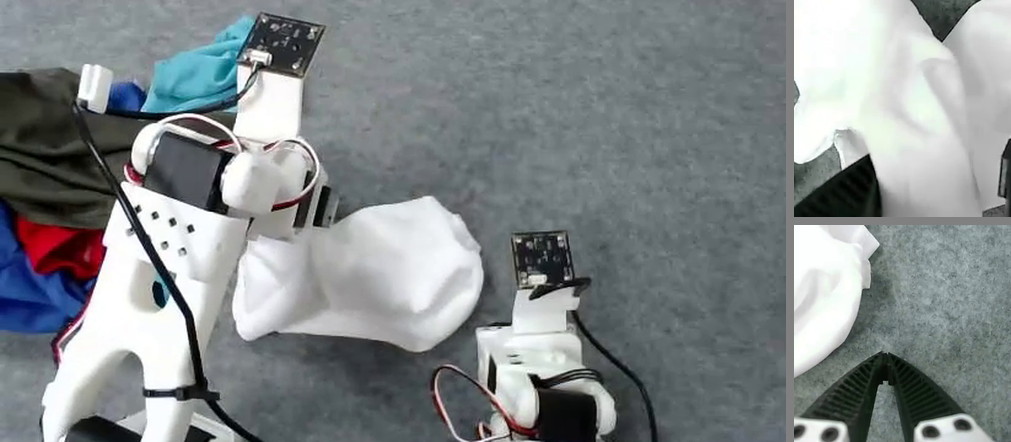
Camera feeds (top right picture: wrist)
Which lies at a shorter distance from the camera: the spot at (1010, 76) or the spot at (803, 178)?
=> The spot at (1010, 76)
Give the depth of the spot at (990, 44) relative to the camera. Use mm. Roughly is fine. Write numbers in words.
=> Two hundred twenty millimetres
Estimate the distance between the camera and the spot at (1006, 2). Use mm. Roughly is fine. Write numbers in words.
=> Two hundred twenty-three millimetres
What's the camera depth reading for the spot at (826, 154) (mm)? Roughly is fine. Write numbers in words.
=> Two hundred seventy-one millimetres
